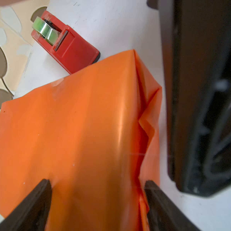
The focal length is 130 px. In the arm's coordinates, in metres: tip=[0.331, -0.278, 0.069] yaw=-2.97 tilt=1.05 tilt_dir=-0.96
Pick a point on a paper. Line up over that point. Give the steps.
Paper: at (74, 130)
Where the gripper would land: (97, 190)
Gap right in the picture ≈ -0.008 m
Gap up in the picture ≈ 0.039 m
Picture right, in the arm's axes = (cos(yaw), sin(yaw)) = (cos(-2.97), sin(-2.97)) = (-0.985, -0.171)
Picture up, in the arm's axes = (-sin(yaw), cos(yaw)) = (0.171, -0.985)
Move = gap right · picture right + gap up · picture up = -0.008 · (-0.985, -0.171) + 0.039 · (0.171, -0.985) = (0.015, -0.037) m
New position = tip + move = (0.331, -0.278) + (0.015, -0.037) = (0.346, -0.315) m
Distance to move = √(0.015² + (-0.037)²) = 0.040 m
Already lined up (within 0.02 m)? 0.040 ≥ 0.02, so no
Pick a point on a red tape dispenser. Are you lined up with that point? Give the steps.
Red tape dispenser: at (66, 47)
Where the gripper would land: (97, 190)
Gap right in the picture ≈ -0.052 m
Gap up in the picture ≈ 0.171 m
Picture right, in the arm's axes = (cos(yaw), sin(yaw)) = (cos(-2.97), sin(-2.97)) = (-0.985, -0.171)
Picture up, in the arm's axes = (-sin(yaw), cos(yaw)) = (0.171, -0.985)
Move = gap right · picture right + gap up · picture up = -0.052 · (-0.985, -0.171) + 0.171 · (0.171, -0.985) = (0.080, -0.160) m
New position = tip + move = (0.331, -0.278) + (0.080, -0.160) = (0.411, -0.438) m
Distance to move = √(0.080² + (-0.160)²) = 0.179 m
Lined up (within 0.02 m)? 0.179 ≥ 0.02, so no
